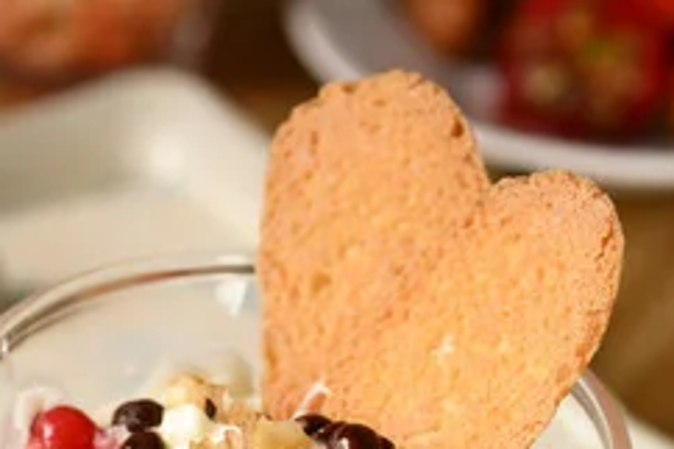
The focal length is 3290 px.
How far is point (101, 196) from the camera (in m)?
0.60
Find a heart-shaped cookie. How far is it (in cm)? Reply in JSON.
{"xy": [427, 283], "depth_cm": 40.6}
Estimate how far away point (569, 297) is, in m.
0.39
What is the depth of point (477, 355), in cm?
39.7
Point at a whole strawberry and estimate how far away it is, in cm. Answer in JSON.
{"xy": [583, 62], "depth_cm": 63.7}
